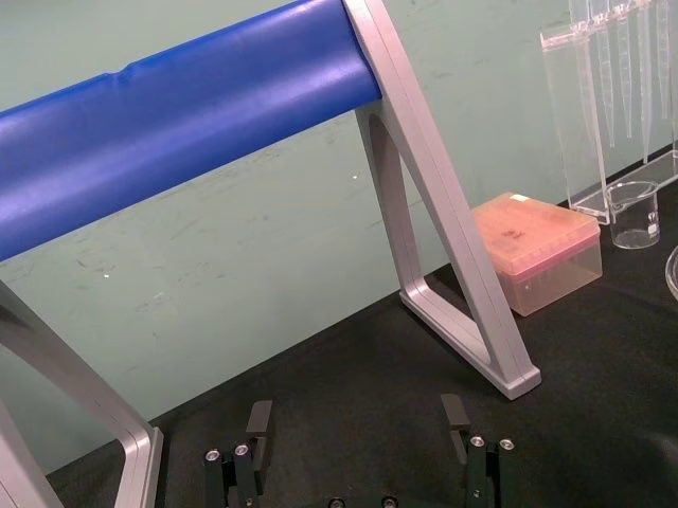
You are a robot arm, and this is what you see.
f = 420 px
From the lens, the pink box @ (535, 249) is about 28.6 cm away.
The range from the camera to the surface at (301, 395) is 35.3 cm.
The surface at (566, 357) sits 27.0 cm from the camera.
